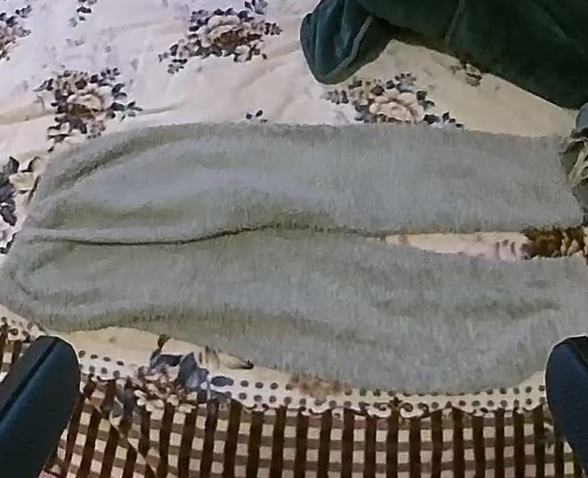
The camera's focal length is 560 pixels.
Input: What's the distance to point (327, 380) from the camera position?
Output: Roughly 70.7 cm
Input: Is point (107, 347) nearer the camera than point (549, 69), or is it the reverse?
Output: Point (107, 347)
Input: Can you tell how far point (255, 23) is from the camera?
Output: Roughly 106.4 cm
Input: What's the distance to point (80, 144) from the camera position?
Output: Roughly 90.6 cm
